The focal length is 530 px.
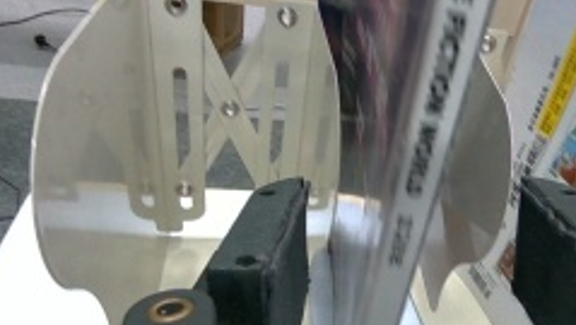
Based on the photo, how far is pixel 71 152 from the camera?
0.545 ft

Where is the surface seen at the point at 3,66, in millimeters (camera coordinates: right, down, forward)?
(-842, -288, 1734)

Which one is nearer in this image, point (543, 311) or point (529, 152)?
point (543, 311)

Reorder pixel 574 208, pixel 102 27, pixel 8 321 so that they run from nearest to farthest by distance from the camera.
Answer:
pixel 574 208, pixel 102 27, pixel 8 321

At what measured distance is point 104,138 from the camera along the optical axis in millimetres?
199

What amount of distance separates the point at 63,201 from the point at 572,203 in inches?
5.38

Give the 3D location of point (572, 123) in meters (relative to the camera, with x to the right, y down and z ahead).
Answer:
(0.131, -0.018, 0.225)

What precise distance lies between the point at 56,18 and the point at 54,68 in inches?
80.92

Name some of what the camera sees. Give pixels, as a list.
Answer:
- dark-covered book [403,133]

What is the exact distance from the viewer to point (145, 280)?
279 mm

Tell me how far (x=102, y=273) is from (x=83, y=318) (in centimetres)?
10.2

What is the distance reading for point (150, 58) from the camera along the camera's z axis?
259mm

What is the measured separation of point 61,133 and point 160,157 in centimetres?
13.9

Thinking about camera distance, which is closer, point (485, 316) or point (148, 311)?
point (148, 311)

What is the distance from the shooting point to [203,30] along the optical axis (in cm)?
25.8

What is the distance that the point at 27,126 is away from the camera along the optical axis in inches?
59.30

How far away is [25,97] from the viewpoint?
161.5 cm

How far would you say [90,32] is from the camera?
177 mm
